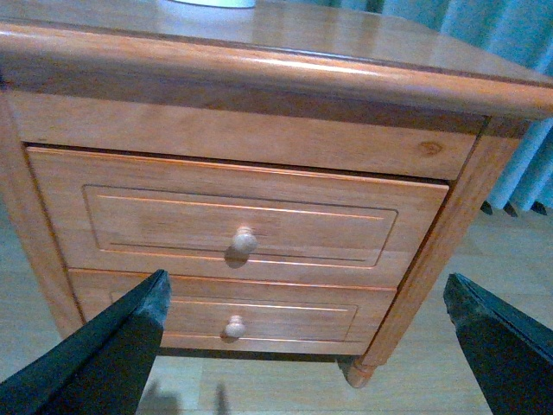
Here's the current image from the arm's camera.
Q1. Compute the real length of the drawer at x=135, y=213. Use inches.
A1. Approximately 14 in

